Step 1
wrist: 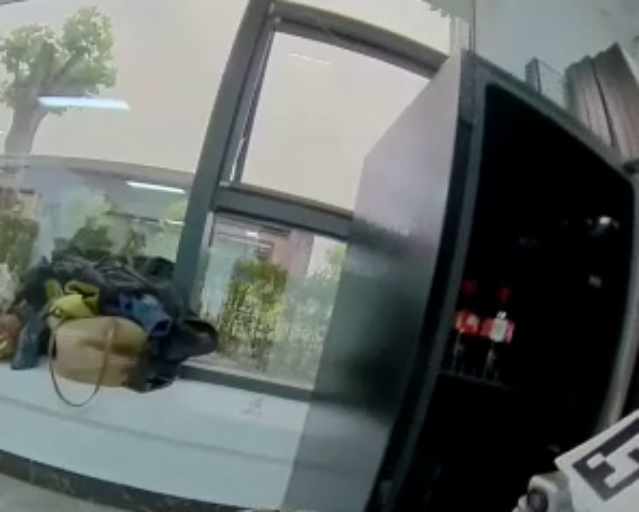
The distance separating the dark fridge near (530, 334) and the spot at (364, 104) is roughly 115.4 cm.
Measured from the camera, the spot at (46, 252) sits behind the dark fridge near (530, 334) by 52.1 cm.
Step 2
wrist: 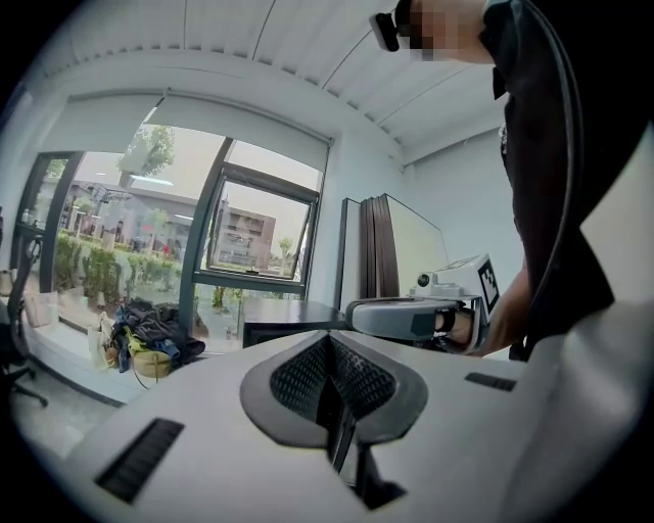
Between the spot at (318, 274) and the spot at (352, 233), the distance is 40.5 cm.
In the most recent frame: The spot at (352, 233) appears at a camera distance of 110.5 cm.
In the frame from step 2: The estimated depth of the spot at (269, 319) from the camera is 40.5 cm.
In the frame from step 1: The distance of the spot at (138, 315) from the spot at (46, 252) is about 62.6 cm.
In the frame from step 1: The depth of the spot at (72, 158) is 109.3 cm.
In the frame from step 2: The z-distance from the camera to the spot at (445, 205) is 132.9 cm.
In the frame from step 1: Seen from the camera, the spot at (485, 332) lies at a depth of 53.1 cm.
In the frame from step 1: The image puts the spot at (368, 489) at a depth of 28.2 cm.
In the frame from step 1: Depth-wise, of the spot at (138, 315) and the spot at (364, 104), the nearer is the spot at (138, 315).
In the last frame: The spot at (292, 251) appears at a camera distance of 133.9 cm.
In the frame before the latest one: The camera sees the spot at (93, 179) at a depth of 109.4 cm.
